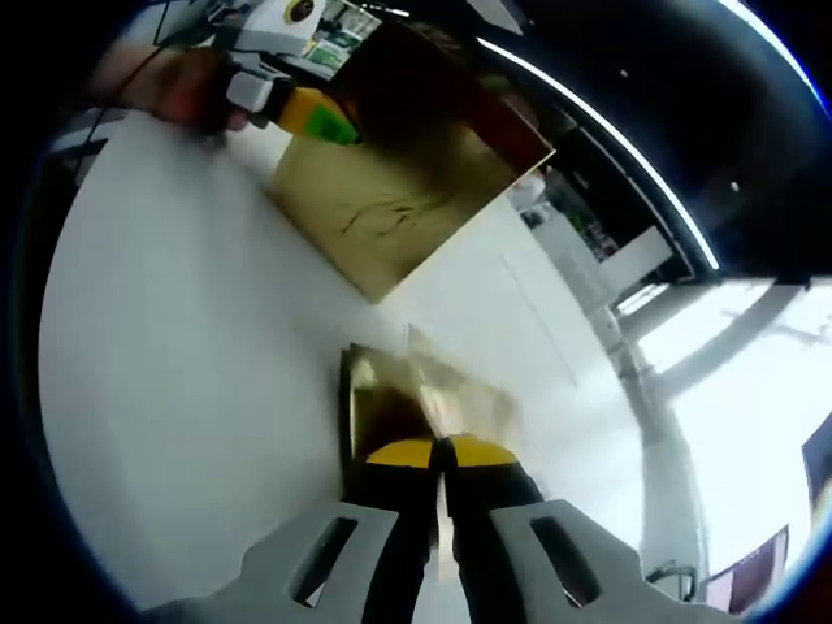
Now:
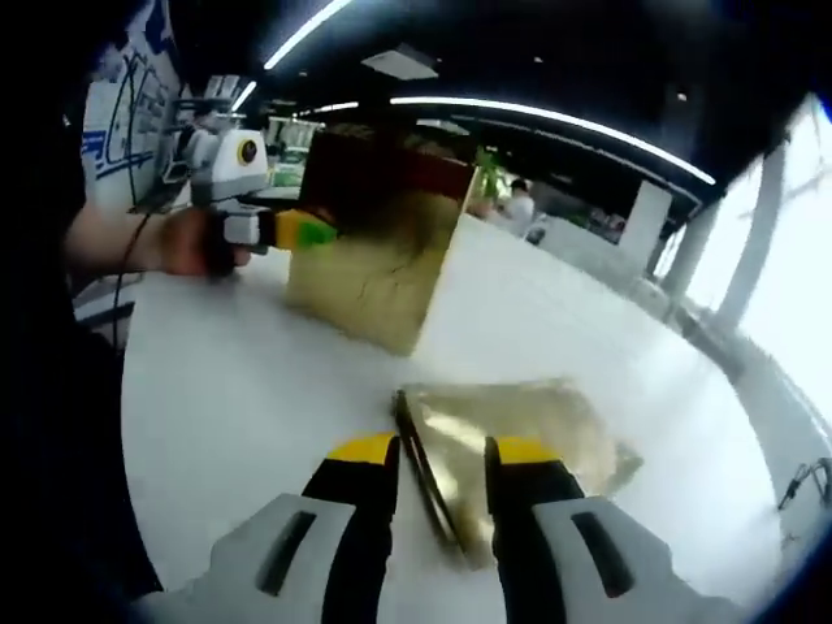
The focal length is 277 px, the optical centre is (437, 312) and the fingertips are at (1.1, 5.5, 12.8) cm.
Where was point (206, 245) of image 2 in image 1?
[203, 94]
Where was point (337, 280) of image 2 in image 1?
[333, 190]
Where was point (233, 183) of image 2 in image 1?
[265, 37]
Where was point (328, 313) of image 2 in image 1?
[308, 224]
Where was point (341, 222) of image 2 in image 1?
[365, 128]
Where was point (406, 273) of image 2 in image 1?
[414, 219]
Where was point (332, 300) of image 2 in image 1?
[318, 211]
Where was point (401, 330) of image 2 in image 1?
[379, 275]
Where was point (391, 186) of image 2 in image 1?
[446, 118]
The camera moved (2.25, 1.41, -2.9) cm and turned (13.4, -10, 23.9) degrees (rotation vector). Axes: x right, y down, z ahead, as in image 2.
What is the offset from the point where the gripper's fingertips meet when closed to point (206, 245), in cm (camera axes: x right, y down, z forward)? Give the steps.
Same point in image 1: (203, 94)
Lens distortion: too large to triangulate
Depth by eye ~ 18.8 cm
Right of the camera ~ -22.1 cm
Down from the camera ~ -6.5 cm
Offset = (right, down, depth) - fingertips = (-22.1, -6.5, 18.8) - (1.1, 5.5, 12.8) = (-23.2, -12.0, 6.0) cm
Would closing now pinch that exact spot? no
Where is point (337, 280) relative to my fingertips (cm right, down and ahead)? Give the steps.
Same point in image 1: (333, 190)
Lens distortion: too large to triangulate
Depth by eye ~ 21.0 cm
Right of the camera ~ -8.0 cm
Down from the camera ~ -2.6 cm
Offset = (right, down, depth) - fingertips = (-8.0, -2.6, 21.0) - (1.1, 5.5, 12.8) = (-9.1, -8.1, 8.2) cm
Would closing now pinch that exact spot? no
